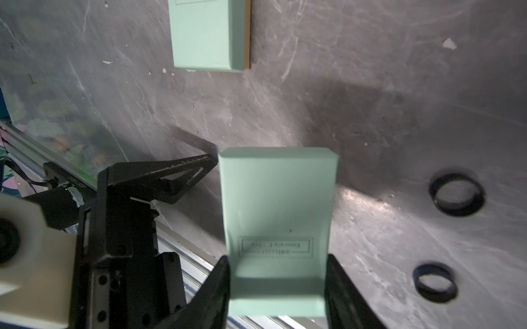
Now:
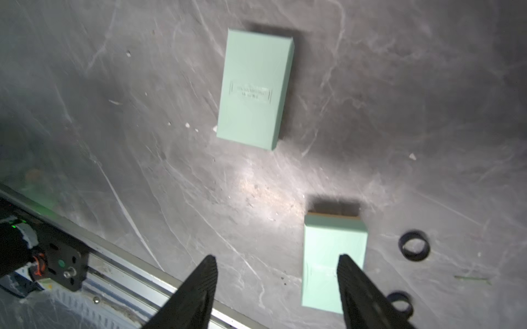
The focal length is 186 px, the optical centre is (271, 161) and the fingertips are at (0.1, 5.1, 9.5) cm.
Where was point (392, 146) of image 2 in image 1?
[413, 34]
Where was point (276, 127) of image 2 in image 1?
[233, 36]
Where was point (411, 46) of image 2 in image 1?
out of view
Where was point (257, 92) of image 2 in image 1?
out of view
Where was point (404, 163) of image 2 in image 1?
[434, 59]
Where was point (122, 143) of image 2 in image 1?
[120, 103]
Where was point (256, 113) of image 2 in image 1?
[206, 20]
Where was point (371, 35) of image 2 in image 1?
out of view
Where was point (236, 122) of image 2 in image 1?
[189, 41]
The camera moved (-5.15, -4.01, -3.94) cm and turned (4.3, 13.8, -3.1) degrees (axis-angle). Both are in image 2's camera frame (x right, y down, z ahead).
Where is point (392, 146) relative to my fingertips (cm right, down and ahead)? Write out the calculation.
Match in image 1: (413, 34)
Lens distortion: small
With the camera's turn undone = (413, 34) rotated by (-4.3, -13.8, 3.1) degrees = (353, 74)
Parallax in y = 74 - 146 = -72 px
Pixels from centre = 74 - 161 = -87 px
Depth = (focal length * move down - pixels from centre * move ahead) / parallax = (186 * (-4.01) - (-87) * (-3.94)) / (-72) = (-745.86 - 342.78) / (-72) = -1088.64 / (-72) = 15.1 cm
Right of the camera = (x - centre x) * depth / focal length = (392 - 271) * 15.1 / 186 = 9.8 cm
Down from the camera = (y - centre y) * depth / focal length = (146 - 161) * 15.1 / 186 = -1.2 cm
From the fingertips = (right, down, depth) - fingertips = (9.8, -1.2, 15.1) - (0.1, 5.1, 9.5) = (9.7, -6.3, 5.6) cm
Between the fingers? no
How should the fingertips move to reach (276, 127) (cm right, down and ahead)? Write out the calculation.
Match in image 1: (233, 36)
Lens distortion: small
With the camera's turn undone = (233, 36) rotated by (-4.3, -13.8, 3.1) degrees = (193, 44)
Parallax in x = 193 - 276 = -83 px
Pixels from centre = 193 - 271 = -78 px
Depth = (focal length * move right - pixels from centre * move ahead) / parallax = (186 * (-5.15) - (-78) * (-3.94)) / (-83) = (-957.9 - 307.32) / (-83) = -1265.22 / (-83) = 15.2 cm
Right of the camera ~ 0.4 cm
Down from the camera ~ -2.6 cm
From the fingertips = (right, down, depth) - fingertips = (0.4, -2.6, 15.2) - (0.1, 5.1, 9.5) = (0.3, -7.7, 5.7) cm
Between the fingers? no
